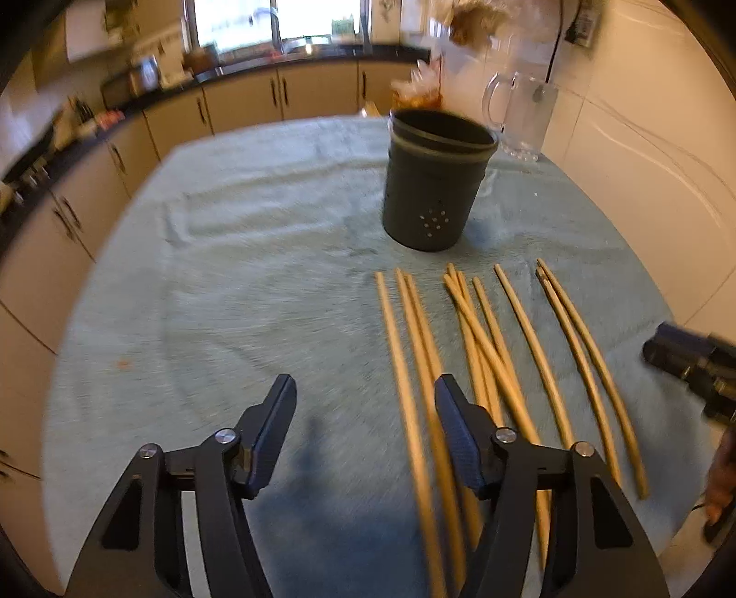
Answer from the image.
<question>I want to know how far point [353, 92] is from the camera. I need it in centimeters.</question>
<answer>105.7 centimeters</answer>
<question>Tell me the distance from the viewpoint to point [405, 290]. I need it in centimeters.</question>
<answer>20.0 centimeters</answer>
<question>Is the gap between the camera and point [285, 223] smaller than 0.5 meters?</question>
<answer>yes</answer>
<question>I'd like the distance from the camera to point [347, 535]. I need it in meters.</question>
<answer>0.110 meters</answer>
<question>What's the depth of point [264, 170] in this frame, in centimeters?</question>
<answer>30.4 centimeters</answer>
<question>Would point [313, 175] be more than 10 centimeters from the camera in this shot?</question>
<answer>yes</answer>
